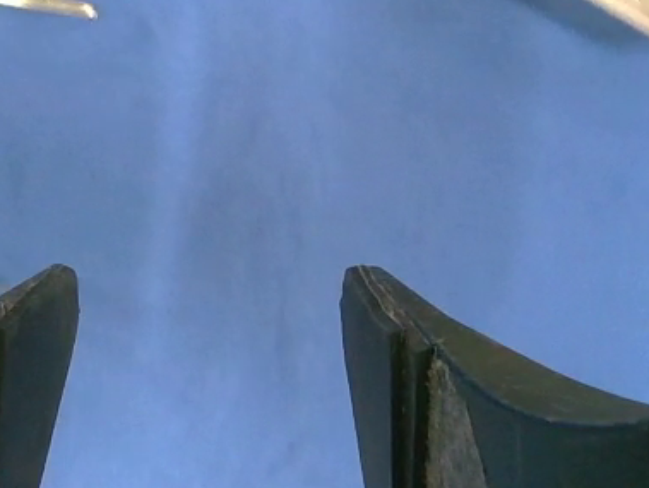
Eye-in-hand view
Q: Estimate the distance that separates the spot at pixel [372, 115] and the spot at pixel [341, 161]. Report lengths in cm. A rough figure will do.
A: 2
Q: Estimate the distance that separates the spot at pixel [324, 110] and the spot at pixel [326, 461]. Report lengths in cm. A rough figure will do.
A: 14
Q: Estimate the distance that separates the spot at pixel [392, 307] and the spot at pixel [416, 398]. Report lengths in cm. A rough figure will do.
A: 2
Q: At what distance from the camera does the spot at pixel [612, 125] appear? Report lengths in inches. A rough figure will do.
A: 11
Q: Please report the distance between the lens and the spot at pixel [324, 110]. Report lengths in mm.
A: 253
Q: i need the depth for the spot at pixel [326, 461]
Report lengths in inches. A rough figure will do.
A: 11
